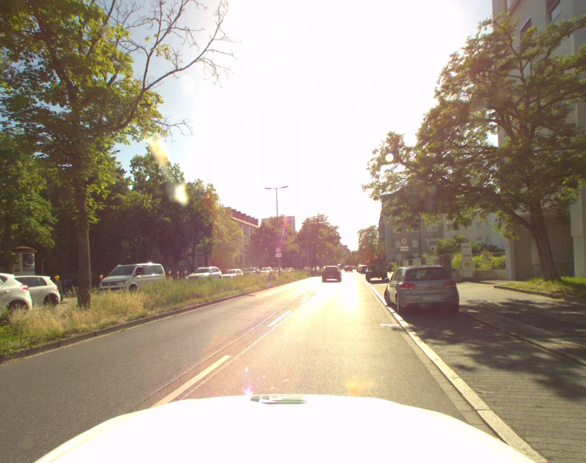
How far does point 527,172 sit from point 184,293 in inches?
581

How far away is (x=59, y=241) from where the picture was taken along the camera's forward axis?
38.5 meters

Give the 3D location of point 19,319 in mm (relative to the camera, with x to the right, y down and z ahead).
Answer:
(-5878, 1862, 6793)

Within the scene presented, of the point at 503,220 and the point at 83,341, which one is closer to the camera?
the point at 83,341

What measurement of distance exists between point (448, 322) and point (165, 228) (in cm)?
3573

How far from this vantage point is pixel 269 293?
18856 millimetres

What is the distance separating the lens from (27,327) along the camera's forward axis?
255 inches

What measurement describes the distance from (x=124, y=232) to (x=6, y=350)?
33.2 m

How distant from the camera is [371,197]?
621 inches

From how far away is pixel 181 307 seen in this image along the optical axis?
11.6 metres

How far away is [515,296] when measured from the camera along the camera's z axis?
1289 centimetres

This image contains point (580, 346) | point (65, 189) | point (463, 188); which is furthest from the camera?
point (463, 188)

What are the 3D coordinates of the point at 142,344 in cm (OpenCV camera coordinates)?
(-303, 225, 646)

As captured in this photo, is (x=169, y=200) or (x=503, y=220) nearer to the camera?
(x=503, y=220)

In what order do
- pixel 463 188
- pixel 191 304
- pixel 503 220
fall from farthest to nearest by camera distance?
pixel 503 220
pixel 463 188
pixel 191 304

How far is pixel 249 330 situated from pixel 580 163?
11.4 m

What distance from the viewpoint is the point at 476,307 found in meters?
10.6

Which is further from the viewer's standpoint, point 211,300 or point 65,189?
point 211,300

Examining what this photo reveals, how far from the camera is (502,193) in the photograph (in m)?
15.2

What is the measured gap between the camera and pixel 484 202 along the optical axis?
16.4 m

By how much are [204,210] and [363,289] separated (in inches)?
1320

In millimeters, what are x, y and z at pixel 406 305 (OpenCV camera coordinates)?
(3330, 2185, 10128)

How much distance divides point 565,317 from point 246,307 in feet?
30.3
